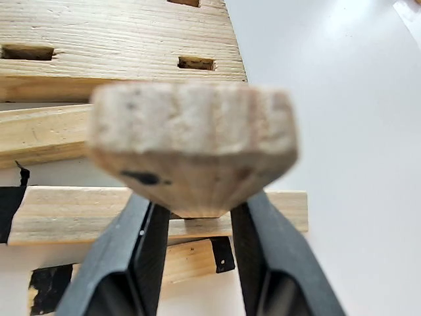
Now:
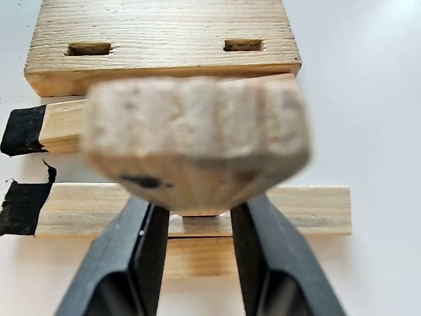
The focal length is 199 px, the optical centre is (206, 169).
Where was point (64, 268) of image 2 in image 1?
[15, 301]
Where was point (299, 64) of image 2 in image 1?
hidden
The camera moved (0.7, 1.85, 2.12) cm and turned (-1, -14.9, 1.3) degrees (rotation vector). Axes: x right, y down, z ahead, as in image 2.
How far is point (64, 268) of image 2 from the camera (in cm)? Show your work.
Same point in image 1: (15, 301)
Lens distortion: too large to triangulate
Depth by eye ≈ 12.0 cm
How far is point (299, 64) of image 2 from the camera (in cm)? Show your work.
Same point in image 1: hidden, so can't triangulate
Depth by eye ≈ 14.7 cm
